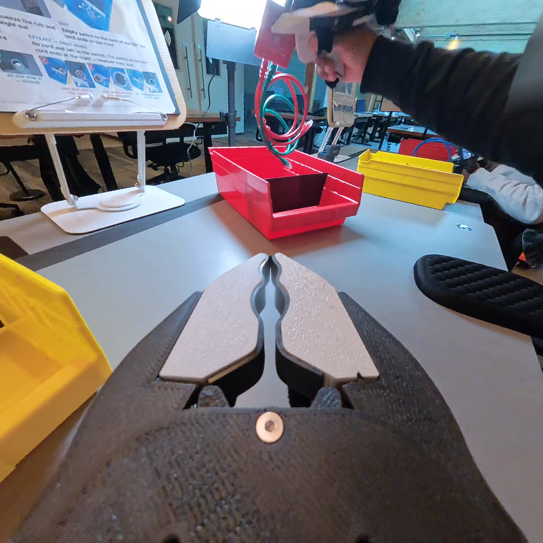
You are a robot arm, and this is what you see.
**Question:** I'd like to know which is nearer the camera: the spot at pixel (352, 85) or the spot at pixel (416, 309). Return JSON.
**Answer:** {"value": "spot at pixel (416, 309)"}

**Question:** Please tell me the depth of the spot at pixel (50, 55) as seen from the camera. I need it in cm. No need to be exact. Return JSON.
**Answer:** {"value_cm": 31}

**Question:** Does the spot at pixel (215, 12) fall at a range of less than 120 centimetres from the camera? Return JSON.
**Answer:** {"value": true}

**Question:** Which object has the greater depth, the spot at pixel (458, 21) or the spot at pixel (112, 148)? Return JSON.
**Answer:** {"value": "spot at pixel (458, 21)"}

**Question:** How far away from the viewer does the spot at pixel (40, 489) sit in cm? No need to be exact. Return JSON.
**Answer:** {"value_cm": 14}

